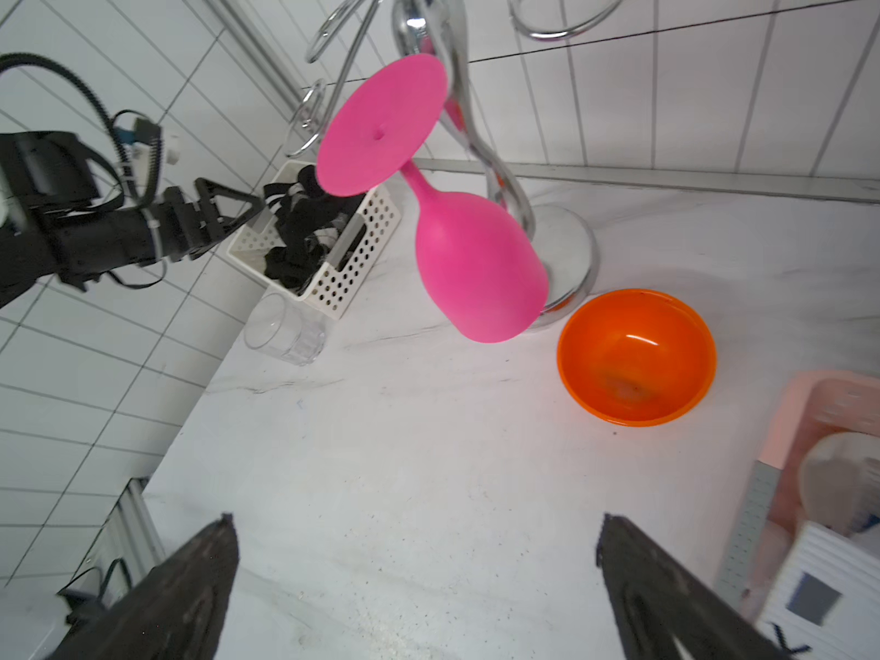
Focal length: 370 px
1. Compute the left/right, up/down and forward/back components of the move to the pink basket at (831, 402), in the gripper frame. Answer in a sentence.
The gripper should go 260 mm right, 53 mm down and 127 mm forward.
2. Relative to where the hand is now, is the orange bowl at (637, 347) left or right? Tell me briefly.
Right, no doubt.
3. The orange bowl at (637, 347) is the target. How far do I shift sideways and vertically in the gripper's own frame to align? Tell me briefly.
Move 200 mm right and 75 mm down.
